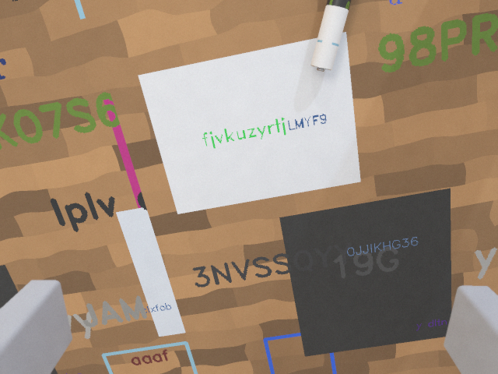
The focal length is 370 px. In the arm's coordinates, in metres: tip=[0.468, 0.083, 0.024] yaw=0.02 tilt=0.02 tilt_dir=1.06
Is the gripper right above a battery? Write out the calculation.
Battery: at (330, 33)
Where the gripper would land: (255, 180)
Offset right in the image ≈ 0.034 m
Offset up in the image ≈ 0.073 m
Image right, in the arm's axes = (cos(yaw), sin(yaw)) = (cos(0.02), sin(0.02)) = (1.000, 0.020)
Image up, in the arm's axes = (-sin(yaw), cos(yaw)) = (-0.020, 1.000)
Move = offset right × image right + offset up × image up = 0.034 × (1.000, 0.020) + 0.073 × (-0.020, 1.000) = (0.033, 0.074) m
Goal = tip + move = (0.468, 0.083) + (0.033, 0.074) = (0.501, 0.157) m
Length of the move = √(0.033² + 0.074²) = 0.081 m
Lined up (within 0.02 m)? 0.081 ≥ 0.02, so no
